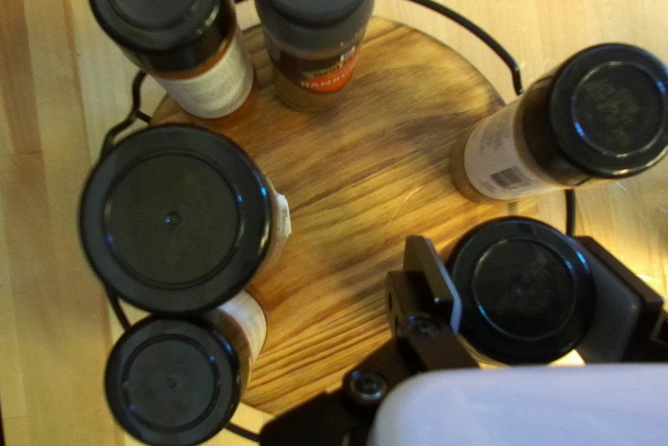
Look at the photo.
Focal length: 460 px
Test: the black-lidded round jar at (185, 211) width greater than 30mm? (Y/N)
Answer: Y
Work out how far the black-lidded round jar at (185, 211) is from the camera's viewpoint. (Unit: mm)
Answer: roughly 131mm
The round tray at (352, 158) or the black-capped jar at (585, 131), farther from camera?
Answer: the round tray
